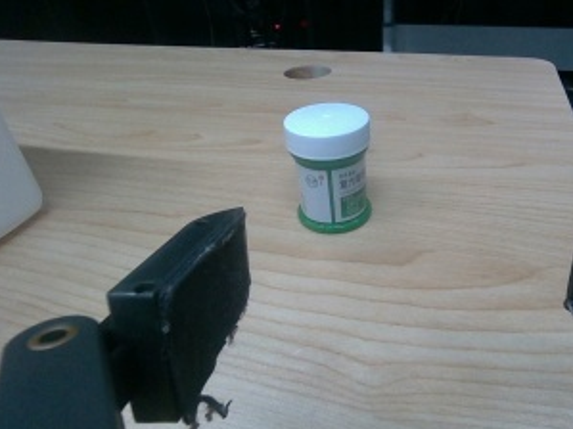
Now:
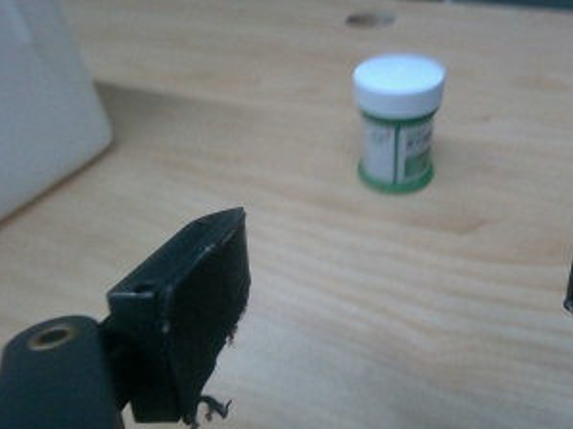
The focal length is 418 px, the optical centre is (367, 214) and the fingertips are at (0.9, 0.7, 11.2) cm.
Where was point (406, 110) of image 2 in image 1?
[335, 152]
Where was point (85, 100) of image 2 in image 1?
[11, 165]
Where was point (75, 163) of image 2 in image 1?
[1, 231]
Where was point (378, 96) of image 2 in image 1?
[307, 141]
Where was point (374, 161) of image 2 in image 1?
[311, 203]
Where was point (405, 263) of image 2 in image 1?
[347, 299]
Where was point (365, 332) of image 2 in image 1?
[308, 371]
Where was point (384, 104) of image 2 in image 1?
[314, 148]
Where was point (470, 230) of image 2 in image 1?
[409, 261]
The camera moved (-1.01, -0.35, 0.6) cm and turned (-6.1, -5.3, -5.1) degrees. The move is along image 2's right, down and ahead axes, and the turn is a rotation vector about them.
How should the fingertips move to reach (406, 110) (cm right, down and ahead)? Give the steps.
In image 1: (335, 152)
Lens distortion: small
Without the rotation = (335, 152) rotated by (6.1, 5.3, 5.1) degrees = (381, 105)
Shift in x = 381 - 406 = -25 px
Pixels from centre = 381 - 367 = 14 px
Depth = (focal length × move right - pixels from centre × move ahead) / shift = (418 × (-1.01) - 14 × 0.6) / (-25) = (-422.18 - 8.4) / (-25) = -430.58 / (-25) = 17.2 cm
Right of the camera = (x - centre x) × depth / focal length = (406 - 367) × 17.2 / 418 = 1.6 cm
Down from the camera = (y - centre y) × depth / focal length = (110 - 214) × 17.2 / 418 = -4.3 cm
From the fingertips = (right, down, depth) - fingertips = (1.6, -4.3, 17.2) - (0.9, 0.7, 11.2) = (0.7, -5.0, 6.0) cm
Would closing now pinch that exact spot? no
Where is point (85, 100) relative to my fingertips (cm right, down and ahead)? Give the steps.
In image 1: (11, 165)
Lens distortion: small
Without the rotation = (11, 165) rotated by (6.1, 5.3, 5.1) degrees = (74, 96)
Shift in x = 74 - 85 = -11 px
Pixels from centre = 74 - 367 = -293 px
Depth = (focal length × move right - pixels from centre × move ahead) / shift = (418 × (-1.01) - (-293) × 0.6) / (-11) = (-422.18 - (-175.8)) / (-11) = -246.38 / (-11) = 22.4 cm
Right of the camera ≈ -15.3 cm
Down from the camera ≈ -6.2 cm
From the fingertips = (right, down, depth) - fingertips = (-15.3, -6.2, 22.4) - (0.9, 0.7, 11.2) = (-16.2, -6.9, 11.2) cm
Would closing now pinch that exact spot? no
